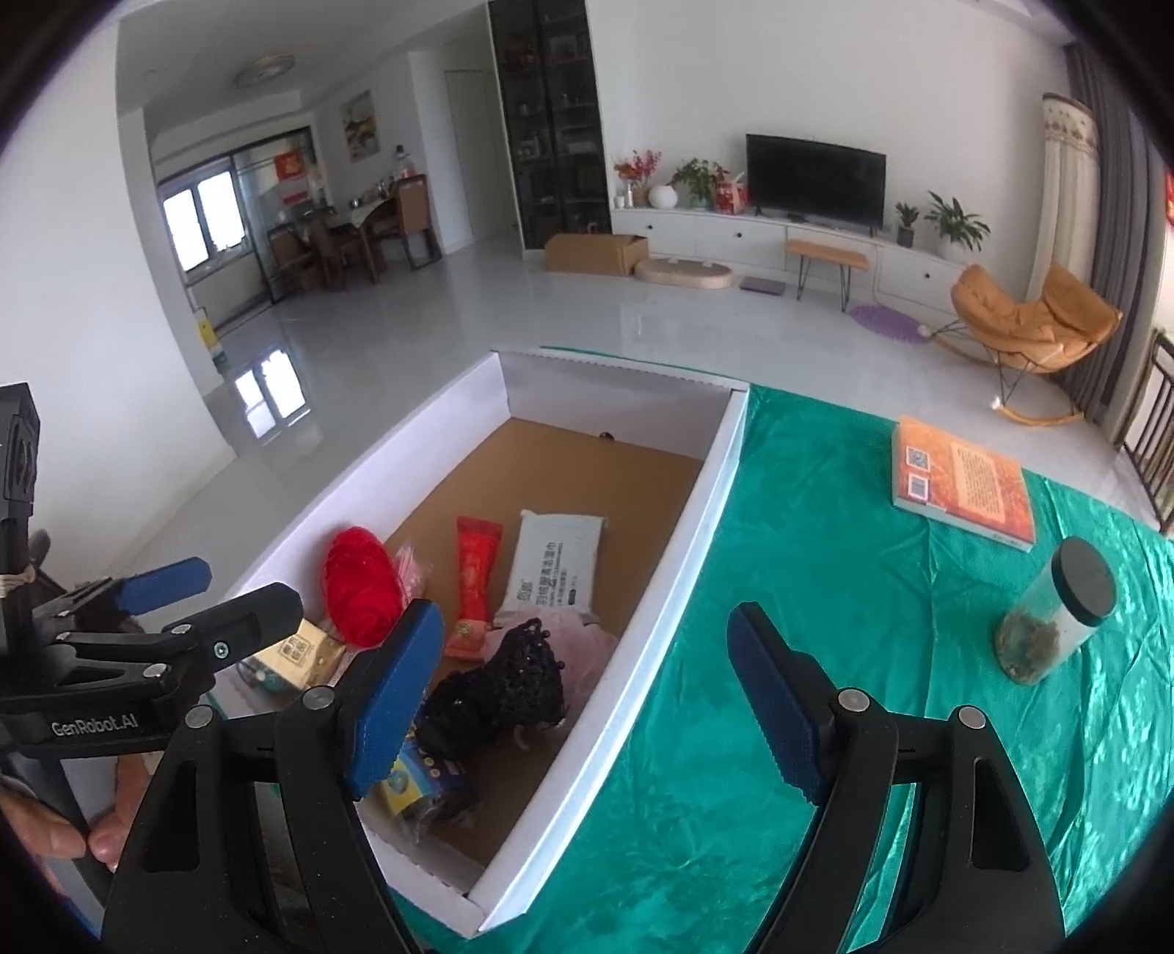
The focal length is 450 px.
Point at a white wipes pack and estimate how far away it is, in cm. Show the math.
Position in the image: (555, 566)
Endpoints: (513, 562), (595, 574)
Size in the image = sqrt((595 - 513)**2 + (574 - 562)**2) = 83 px
Physical size ~ 7.6 cm
Distance = focal length * physical size / size in the image = 450 * 7.6 / 83 = 41.2 cm
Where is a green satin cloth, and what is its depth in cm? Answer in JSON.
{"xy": [844, 551], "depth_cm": 36.5}
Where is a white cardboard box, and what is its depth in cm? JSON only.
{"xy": [705, 514], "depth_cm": 30.7}
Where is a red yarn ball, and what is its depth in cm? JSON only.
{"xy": [364, 584], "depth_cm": 31.6}
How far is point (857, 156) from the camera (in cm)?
167.8
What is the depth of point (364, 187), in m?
3.591
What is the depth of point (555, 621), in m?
0.298
